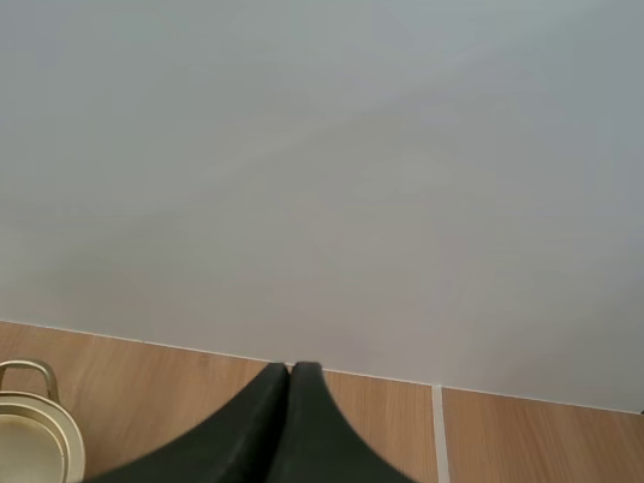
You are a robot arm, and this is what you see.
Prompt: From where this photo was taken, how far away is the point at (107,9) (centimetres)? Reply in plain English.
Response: Approximately 30 centimeters.

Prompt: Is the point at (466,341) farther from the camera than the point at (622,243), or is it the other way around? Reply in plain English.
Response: My answer is the point at (466,341).

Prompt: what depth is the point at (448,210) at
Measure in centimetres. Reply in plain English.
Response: Maybe 37 centimeters.

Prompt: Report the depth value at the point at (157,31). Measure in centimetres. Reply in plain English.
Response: 30 centimeters.

